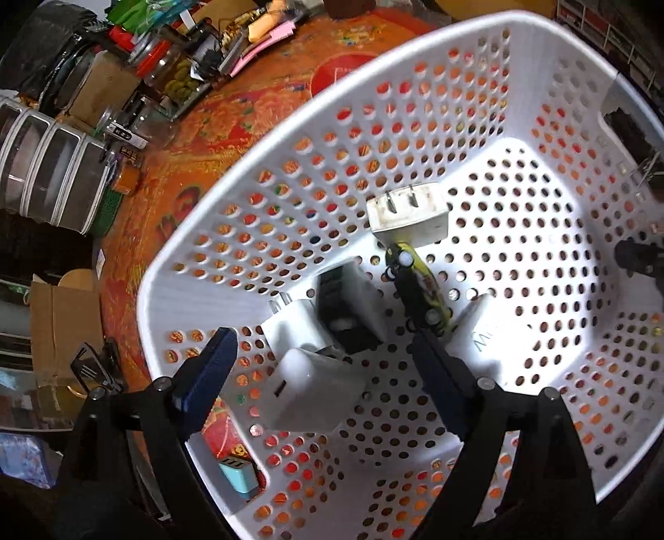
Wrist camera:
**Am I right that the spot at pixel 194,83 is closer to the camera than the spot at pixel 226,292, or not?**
no

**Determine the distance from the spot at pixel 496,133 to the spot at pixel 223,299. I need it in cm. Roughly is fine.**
25 centimetres

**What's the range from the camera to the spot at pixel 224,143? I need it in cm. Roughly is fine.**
32 centimetres

